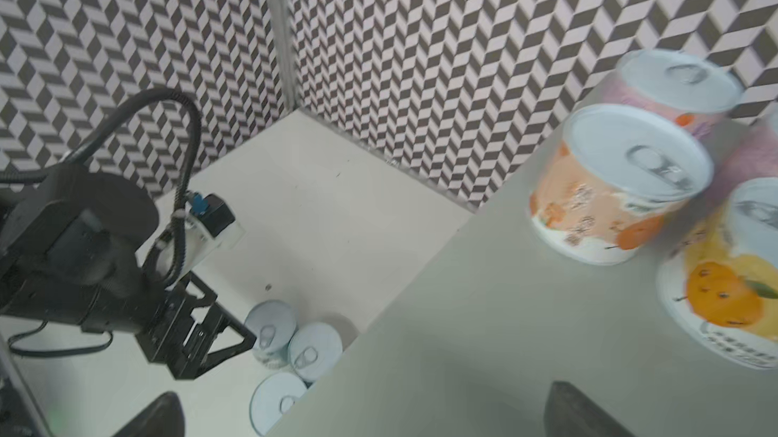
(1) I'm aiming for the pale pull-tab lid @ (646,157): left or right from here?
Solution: right
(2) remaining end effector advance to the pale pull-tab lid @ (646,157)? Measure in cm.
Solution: 12.9 cm
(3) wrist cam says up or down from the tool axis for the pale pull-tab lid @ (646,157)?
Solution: up
